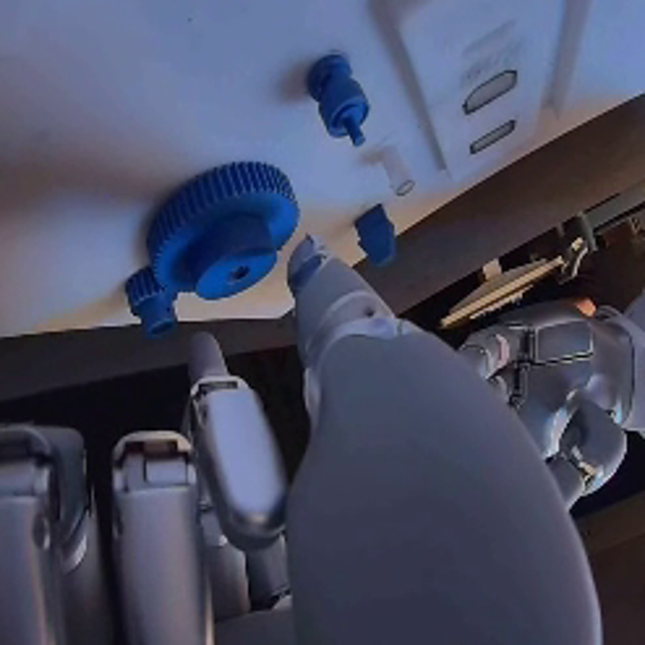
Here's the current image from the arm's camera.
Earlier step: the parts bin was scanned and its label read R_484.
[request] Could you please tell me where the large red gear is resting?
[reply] The large gear is blue, and it's on the white surface.
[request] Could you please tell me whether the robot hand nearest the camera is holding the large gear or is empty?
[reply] It looks empty.
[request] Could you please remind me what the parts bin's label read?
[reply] It read R_484.
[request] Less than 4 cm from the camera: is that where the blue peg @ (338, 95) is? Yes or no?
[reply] no
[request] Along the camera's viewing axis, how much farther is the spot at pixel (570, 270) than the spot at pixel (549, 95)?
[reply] ~112.6 cm
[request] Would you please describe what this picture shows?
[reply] A grey robot hand reaches toward a large toothed gear and several smaller blue parts on a pale surface, with another robot hand visible at the right.
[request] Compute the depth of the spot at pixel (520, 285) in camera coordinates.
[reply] ~145.7 cm
